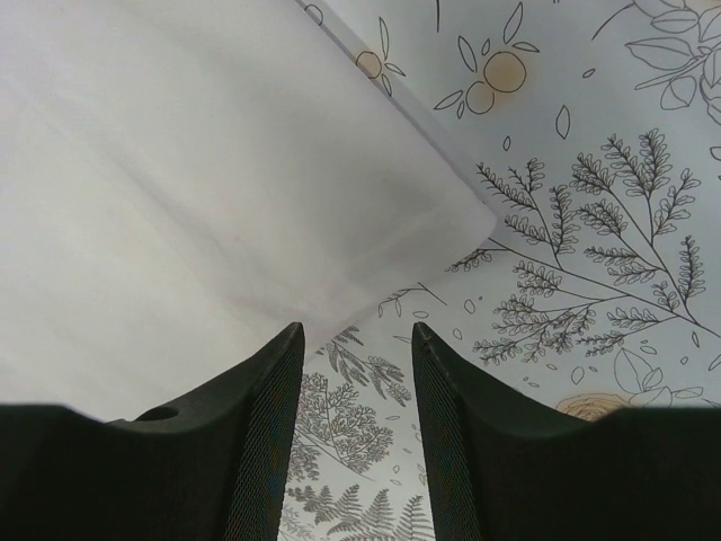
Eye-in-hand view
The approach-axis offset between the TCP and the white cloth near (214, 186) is 5.9cm.
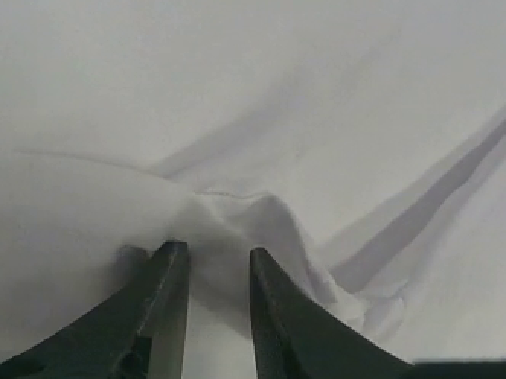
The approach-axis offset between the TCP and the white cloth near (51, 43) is 2.4cm.
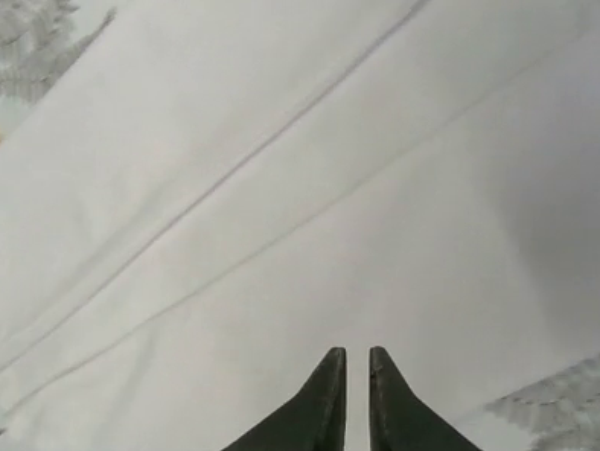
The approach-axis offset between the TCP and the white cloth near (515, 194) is 9.4cm.
